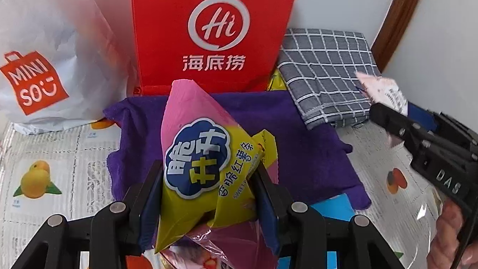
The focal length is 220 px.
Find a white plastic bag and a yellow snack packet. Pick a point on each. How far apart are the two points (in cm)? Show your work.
White plastic bag: pixel (38, 46), depth ≈ 19.0 cm
Yellow snack packet: pixel (210, 157), depth ≈ 8.9 cm
Offset across the image ≈ 21.9 cm
Depth offset = 19.0 - 8.9 = 10.1 cm
Distance = √(offset across the image² + depth offset²) = √(21.9² + 10.1²) = 24.1 cm
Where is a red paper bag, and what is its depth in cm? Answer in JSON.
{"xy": [212, 1], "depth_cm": 25.2}
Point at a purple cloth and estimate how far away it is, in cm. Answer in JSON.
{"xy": [314, 167], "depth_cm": 30.9}
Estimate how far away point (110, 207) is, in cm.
7.2
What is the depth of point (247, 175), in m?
0.09
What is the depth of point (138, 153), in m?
0.29
